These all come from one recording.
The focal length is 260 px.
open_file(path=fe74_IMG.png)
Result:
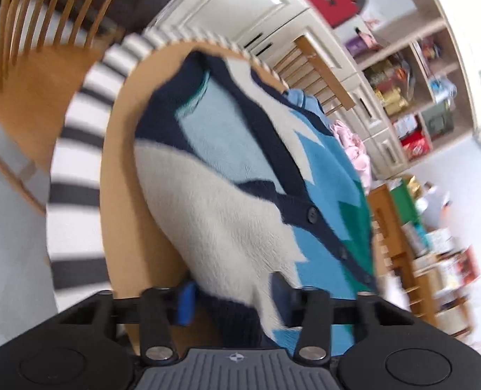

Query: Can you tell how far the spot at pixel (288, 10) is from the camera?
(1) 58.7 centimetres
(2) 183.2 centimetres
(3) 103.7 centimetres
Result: (3)
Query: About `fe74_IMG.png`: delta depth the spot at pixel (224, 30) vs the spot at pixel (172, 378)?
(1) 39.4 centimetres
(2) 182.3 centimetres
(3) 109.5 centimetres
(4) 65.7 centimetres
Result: (3)
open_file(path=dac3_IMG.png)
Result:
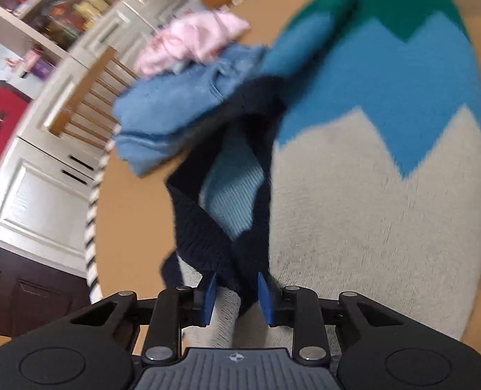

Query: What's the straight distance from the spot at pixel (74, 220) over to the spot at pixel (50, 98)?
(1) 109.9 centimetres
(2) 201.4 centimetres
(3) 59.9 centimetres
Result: (3)
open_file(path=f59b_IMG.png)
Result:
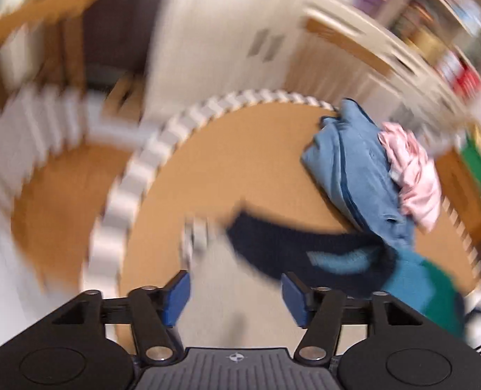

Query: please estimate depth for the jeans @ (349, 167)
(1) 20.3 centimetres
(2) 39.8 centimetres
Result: (2)
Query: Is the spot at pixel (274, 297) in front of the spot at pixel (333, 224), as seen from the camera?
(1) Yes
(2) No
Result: (1)
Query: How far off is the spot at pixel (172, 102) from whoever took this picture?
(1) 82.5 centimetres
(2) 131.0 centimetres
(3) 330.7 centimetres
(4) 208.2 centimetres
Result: (2)
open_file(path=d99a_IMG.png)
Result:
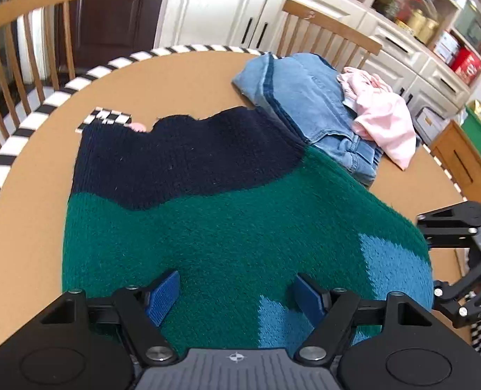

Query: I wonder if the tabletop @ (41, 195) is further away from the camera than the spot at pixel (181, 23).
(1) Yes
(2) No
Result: (2)
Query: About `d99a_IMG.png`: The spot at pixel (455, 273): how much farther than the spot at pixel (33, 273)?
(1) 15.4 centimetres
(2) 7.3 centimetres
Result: (1)
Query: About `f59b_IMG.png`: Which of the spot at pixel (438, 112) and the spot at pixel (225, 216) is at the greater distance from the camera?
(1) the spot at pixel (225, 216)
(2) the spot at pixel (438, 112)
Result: (2)
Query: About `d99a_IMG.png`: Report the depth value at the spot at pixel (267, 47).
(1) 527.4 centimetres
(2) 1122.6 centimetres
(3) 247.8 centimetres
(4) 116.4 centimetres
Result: (4)
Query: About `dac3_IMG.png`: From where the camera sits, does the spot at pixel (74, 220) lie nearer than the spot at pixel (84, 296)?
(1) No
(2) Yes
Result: (2)
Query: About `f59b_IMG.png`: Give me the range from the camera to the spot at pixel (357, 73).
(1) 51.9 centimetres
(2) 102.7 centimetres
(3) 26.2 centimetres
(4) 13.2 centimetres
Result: (2)
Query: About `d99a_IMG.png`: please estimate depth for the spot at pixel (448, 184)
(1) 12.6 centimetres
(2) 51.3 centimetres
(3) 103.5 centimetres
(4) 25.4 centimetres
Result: (2)
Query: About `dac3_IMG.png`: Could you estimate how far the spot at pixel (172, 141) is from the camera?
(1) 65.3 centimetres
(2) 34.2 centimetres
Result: (2)
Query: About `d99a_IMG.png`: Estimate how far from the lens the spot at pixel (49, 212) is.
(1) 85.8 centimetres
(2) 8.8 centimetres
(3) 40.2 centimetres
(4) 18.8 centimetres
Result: (4)
